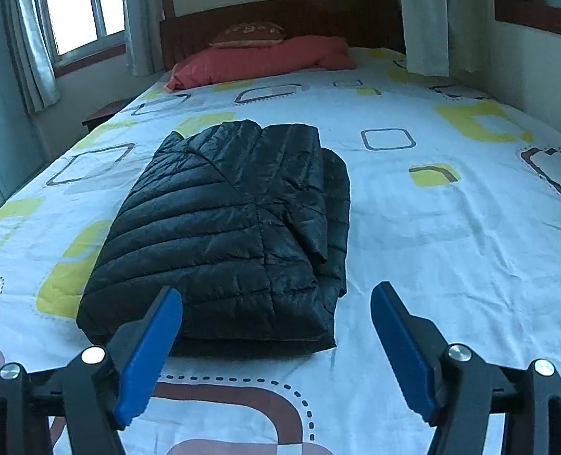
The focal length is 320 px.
range to pixel (401,337):
8.7cm
jacket position in the image:
(232,228)
depth reading for pixel (252,425):
22.3cm
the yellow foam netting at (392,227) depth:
Not visible
